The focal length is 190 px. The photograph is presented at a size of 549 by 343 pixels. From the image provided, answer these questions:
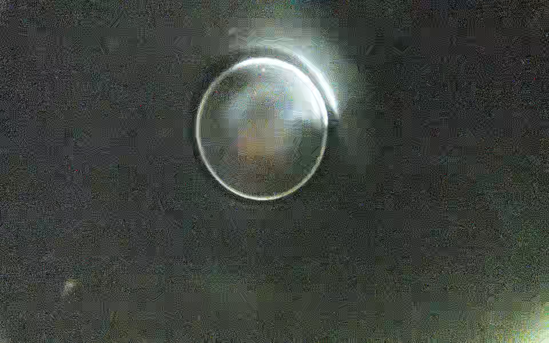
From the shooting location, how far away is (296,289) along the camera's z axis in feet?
0.25

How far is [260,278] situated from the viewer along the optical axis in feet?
0.23

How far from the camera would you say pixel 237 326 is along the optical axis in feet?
0.20
